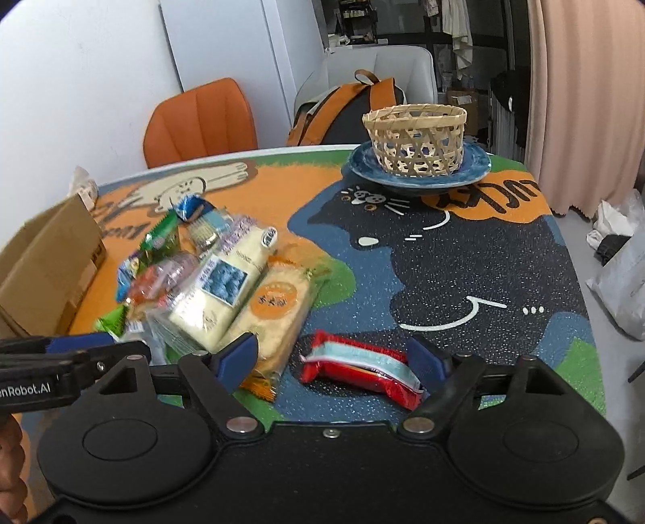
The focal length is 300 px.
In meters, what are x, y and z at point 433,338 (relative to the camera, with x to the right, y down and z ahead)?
(0.063, 0.045, 0.174)

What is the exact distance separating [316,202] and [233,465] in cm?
30.1

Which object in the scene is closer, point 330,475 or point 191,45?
point 330,475

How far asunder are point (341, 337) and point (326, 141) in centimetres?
61.5

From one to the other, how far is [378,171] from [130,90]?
1144mm

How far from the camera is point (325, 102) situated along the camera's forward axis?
2.395 ft

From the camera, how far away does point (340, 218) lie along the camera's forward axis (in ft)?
0.96

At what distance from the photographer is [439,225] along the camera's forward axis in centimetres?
25.8

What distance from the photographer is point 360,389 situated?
0.16m

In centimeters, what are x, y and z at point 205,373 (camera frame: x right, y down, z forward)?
(-3.7, 3.1, 7.9)

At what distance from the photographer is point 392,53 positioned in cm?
68.2

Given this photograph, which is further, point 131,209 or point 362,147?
point 131,209

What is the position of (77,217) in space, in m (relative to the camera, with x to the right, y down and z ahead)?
(-0.314, -0.060, 0.270)

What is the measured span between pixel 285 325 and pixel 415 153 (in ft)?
0.65

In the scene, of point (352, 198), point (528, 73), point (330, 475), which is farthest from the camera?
point (528, 73)

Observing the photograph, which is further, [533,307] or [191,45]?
[191,45]

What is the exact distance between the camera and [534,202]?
0.867ft

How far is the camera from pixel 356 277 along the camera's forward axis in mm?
226

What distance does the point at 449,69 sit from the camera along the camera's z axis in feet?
7.72

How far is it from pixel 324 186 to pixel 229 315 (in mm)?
208

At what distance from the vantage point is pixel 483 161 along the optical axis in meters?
0.28

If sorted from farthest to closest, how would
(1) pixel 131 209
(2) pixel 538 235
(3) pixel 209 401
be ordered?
(1) pixel 131 209, (2) pixel 538 235, (3) pixel 209 401

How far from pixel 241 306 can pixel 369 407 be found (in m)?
0.11
